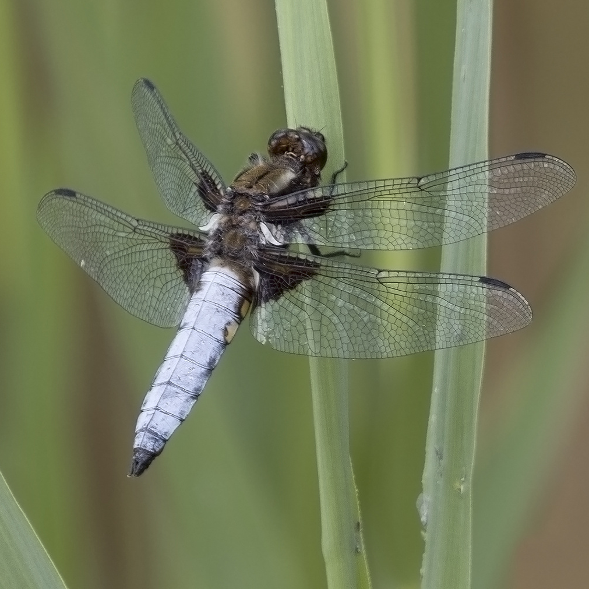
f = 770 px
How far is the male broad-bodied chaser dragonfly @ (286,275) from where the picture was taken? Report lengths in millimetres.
Its depth is about 89mm.

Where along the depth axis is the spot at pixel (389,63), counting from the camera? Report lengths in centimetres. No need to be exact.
Somewhere near 11cm.

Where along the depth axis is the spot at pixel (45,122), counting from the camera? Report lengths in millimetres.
Estimated at 110mm.

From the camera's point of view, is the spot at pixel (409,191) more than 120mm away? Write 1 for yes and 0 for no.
0

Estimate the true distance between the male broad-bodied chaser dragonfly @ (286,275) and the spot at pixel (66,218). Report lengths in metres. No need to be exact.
About 0.03m apart.

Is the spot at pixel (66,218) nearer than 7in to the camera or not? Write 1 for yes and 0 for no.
1

